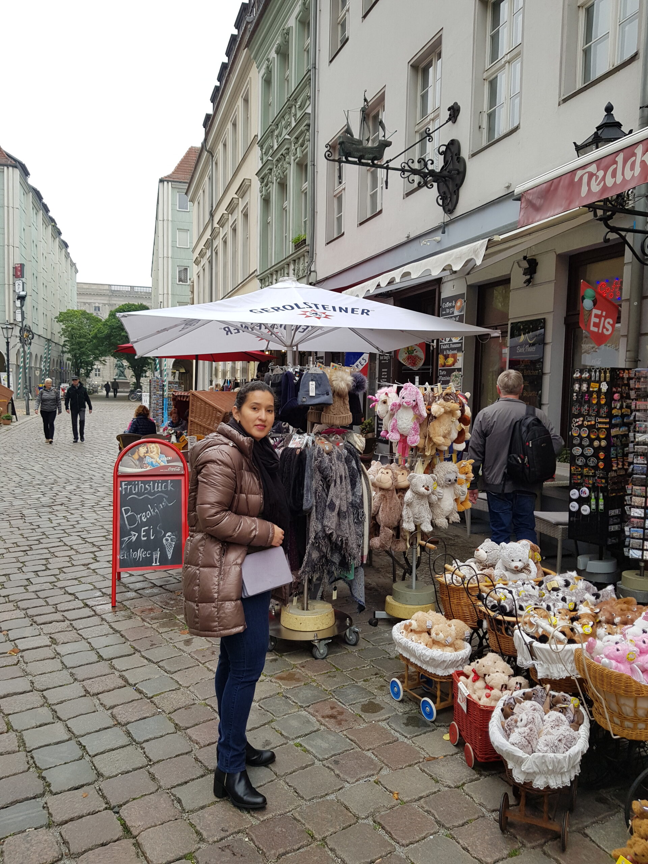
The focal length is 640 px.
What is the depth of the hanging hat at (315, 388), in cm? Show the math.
Edges: (314, 371), (314, 405)
Actual size ~ 24.2 cm
Size in pixels = 405 - 371 = 34 px
Depth = focal length * actual size / size in pixels = 640 * 24.2 / 34 = 455.5 cm
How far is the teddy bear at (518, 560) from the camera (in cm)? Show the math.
Edges: (494, 568), (537, 568)
Actual size ~ 26.5 cm
Size in pixels = 537 - 494 = 43 px
Depth = focal length * actual size / size in pixels = 640 * 26.5 / 43 = 394.4 cm
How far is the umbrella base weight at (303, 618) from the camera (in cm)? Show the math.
Edges: (280, 616), (334, 616)
Actual size ~ 38.1 cm
Size in pixels = 334 - 280 = 54 px
Depth = focal length * actual size / size in pixels = 640 * 38.1 / 54 = 451.6 cm
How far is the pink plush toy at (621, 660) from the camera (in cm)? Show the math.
Edges: (603, 649), (647, 669)
Actual size ~ 19.7 cm
Size in pixels = sqrt((647 - 603)**2 + (669 - 649)**2) = 48 px
Depth = focal length * actual size / size in pixels = 640 * 19.7 / 48 = 262.7 cm
